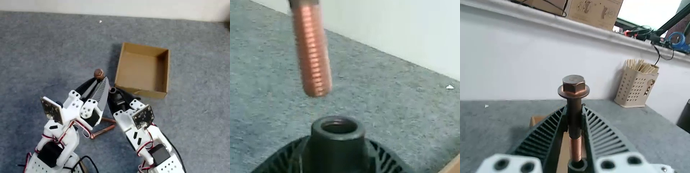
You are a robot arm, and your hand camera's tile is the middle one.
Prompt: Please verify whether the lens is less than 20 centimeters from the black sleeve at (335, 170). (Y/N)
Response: Y

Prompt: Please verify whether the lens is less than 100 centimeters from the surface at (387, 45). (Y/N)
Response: Y

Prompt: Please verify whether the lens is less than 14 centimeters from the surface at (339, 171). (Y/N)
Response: Y

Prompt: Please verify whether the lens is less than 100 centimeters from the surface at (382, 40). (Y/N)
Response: Y

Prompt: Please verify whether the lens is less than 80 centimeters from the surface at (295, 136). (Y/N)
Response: Y

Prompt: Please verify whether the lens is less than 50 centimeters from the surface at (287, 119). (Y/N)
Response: Y

